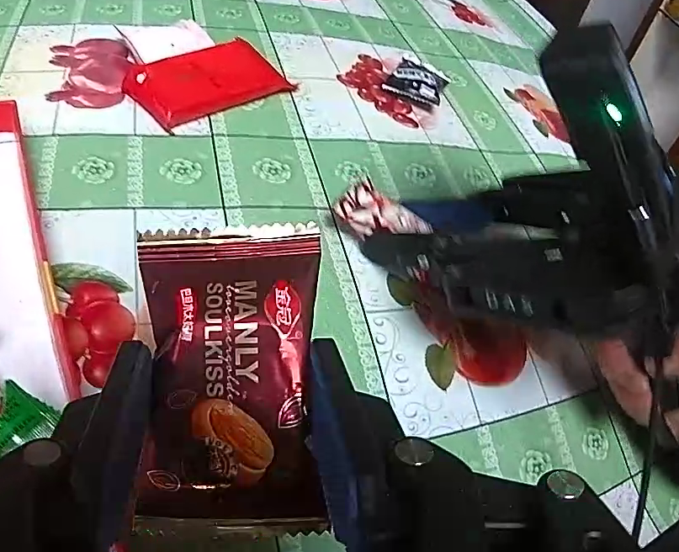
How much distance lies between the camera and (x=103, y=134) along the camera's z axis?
26.7 cm

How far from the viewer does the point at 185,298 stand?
111mm

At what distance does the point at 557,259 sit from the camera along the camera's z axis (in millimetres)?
194

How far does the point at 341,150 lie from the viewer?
1.052ft

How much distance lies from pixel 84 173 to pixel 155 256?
174 mm

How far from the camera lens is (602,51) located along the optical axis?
0.465 ft

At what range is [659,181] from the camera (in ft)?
0.503

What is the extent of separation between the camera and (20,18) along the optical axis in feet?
1.016

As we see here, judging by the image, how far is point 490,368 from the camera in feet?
0.851

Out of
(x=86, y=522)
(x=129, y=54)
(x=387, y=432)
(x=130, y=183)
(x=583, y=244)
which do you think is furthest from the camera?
(x=129, y=54)

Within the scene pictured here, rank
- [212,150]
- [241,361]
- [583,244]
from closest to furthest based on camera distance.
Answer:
1. [241,361]
2. [583,244]
3. [212,150]

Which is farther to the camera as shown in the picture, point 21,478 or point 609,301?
point 609,301

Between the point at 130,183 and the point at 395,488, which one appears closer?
the point at 395,488

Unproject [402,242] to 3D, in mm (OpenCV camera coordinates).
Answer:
(31, -16, 250)

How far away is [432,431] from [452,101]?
0.925ft

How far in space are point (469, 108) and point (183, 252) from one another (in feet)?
1.177

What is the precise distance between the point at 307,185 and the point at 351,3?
0.930 ft

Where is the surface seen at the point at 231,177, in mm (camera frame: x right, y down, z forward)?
(-59, -54, 277)

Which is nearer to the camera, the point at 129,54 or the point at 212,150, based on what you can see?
the point at 212,150

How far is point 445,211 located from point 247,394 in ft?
0.621

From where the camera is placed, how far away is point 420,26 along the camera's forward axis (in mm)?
486

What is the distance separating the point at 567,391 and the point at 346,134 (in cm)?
21.1

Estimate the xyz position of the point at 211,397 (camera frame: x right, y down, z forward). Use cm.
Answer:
(-2.8, 2.8, 11.1)
